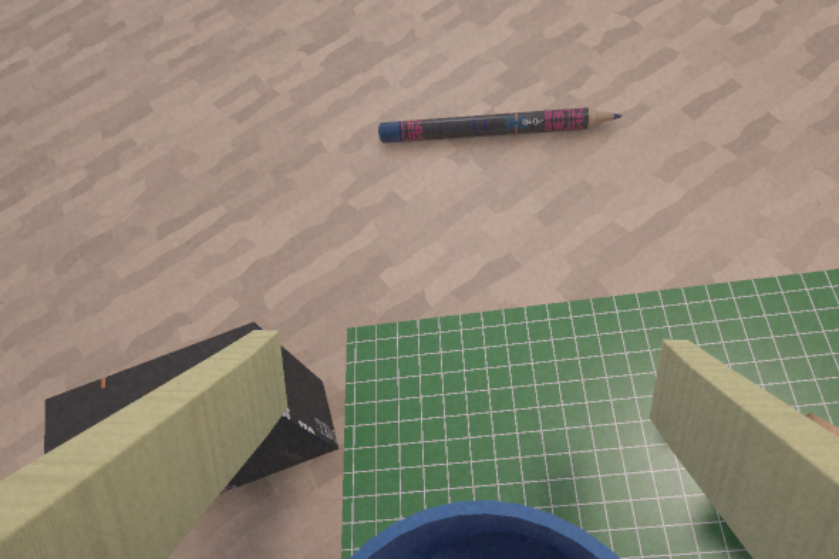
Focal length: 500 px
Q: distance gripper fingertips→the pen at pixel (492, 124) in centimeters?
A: Approx. 18 centimeters
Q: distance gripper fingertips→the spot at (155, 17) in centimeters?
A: Approx. 39 centimeters
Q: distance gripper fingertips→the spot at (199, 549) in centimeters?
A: Approx. 15 centimeters
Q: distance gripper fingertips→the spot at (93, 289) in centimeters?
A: Approx. 24 centimeters
